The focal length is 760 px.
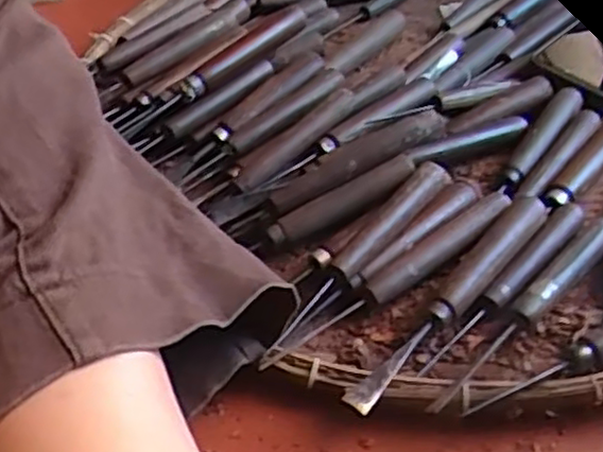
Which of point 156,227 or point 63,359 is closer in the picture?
point 63,359

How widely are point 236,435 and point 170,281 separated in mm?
94

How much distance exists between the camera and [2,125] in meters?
0.344

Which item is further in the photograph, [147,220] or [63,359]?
[147,220]

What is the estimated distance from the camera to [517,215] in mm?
453

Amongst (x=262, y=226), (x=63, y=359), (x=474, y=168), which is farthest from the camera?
(x=474, y=168)

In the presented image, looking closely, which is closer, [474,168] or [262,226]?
[262,226]

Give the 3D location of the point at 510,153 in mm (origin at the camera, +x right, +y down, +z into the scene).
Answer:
(144, -50, 524)

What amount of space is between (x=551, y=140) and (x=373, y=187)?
0.451 feet

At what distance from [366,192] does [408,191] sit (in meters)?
0.034

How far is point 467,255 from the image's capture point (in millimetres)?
436

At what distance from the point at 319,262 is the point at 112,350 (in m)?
0.189

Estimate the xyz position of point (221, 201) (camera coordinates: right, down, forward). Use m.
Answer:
(-0.050, -0.016, 0.478)

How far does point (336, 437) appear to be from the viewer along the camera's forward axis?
381mm

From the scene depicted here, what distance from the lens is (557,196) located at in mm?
485

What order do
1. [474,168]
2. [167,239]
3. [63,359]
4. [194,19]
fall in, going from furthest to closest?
[194,19] → [474,168] → [167,239] → [63,359]

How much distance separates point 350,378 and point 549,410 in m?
0.100

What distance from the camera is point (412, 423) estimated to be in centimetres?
38.2

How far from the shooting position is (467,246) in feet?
1.473

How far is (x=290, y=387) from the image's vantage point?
393mm

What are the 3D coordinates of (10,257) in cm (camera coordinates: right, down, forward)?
(-11.4, 1.2, 29.9)

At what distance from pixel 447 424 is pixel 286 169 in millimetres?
193

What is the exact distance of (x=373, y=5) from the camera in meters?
0.687
